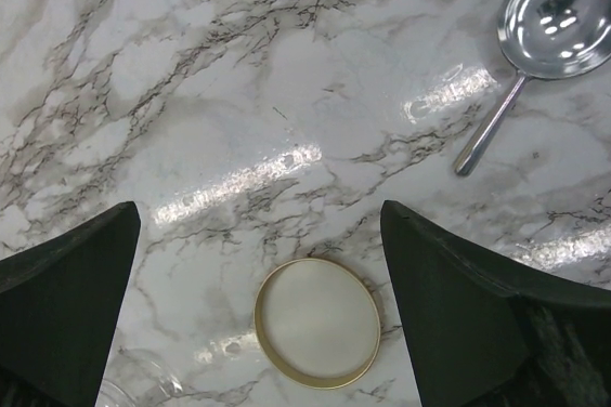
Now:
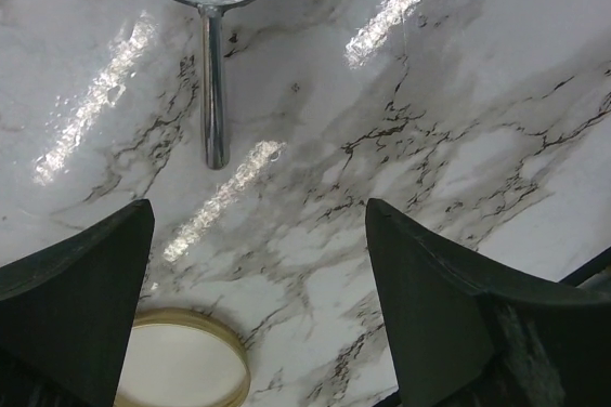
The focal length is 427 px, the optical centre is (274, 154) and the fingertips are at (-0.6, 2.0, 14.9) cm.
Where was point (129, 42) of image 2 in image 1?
[446, 80]
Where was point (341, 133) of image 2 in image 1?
[552, 202]
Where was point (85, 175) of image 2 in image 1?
[364, 143]
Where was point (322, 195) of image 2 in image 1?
[514, 241]
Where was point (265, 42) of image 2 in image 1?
[532, 118]
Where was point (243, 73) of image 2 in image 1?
[506, 129]
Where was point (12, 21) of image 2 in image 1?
[390, 42]
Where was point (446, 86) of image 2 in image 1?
out of view
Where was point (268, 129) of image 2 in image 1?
[501, 173]
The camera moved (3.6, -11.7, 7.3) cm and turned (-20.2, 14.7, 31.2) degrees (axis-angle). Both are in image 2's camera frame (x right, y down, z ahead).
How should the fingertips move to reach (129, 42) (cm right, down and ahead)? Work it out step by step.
Match in image 1: (446, 80)
Lens distortion: small
With the camera's turn undone = (446, 80) rotated by (20.2, -14.7, -31.2) degrees = (238, -138)
Shift in y = -138 - 42 = -180 px
Pixels from centre = -138 - 154 = -292 px
Depth = (focal length · move down - pixels from centre · move ahead) / shift = (427 · (-11.7) - (-292) · 7.3) / (-180) = (-4995.9 - (-2131.6)) / (-180) = -2864.3 / (-180) = 15.9 cm
Right of the camera = (x - centre x) · depth / focal length = (129 - 274) · 15.9 / 427 = -5.4 cm
Down from the camera = (y - centre y) · depth / focal length = (42 - 154) · 15.9 / 427 = -4.2 cm
Offset = (right, down, depth) - fingertips = (-5.4, -4.2, 15.9) - (-0.6, 2.0, 14.9) = (-4.8, -6.2, 1.0) cm
If I closed now, would that point be between the fingertips? no
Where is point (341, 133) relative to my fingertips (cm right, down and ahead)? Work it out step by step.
Match in image 1: (552, 202)
Lens distortion: small
With the camera's turn undone = (552, 202) rotated by (20.2, -14.7, -31.2) degrees = (380, -59)
Shift in y = -59 - 133 = -192 px
Pixels from centre = -59 - 154 = -213 px
Depth = (focal length · move down - pixels from centre · move ahead) / shift = (427 · (-11.7) - (-213) · 7.3) / (-192) = (-4995.9 - (-1554.9)) / (-192) = -3441 / (-192) = 17.9 cm
Right of the camera = (x - centre x) · depth / focal length = (341 - 274) · 17.9 / 427 = 2.8 cm
Down from the camera = (y - centre y) · depth / focal length = (133 - 154) · 17.9 / 427 = -0.9 cm
Offset = (right, down, depth) - fingertips = (2.8, -0.9, 17.9) - (-0.6, 2.0, 14.9) = (3.4, -2.9, 3.0) cm
If I closed now, would that point be between the fingertips? no
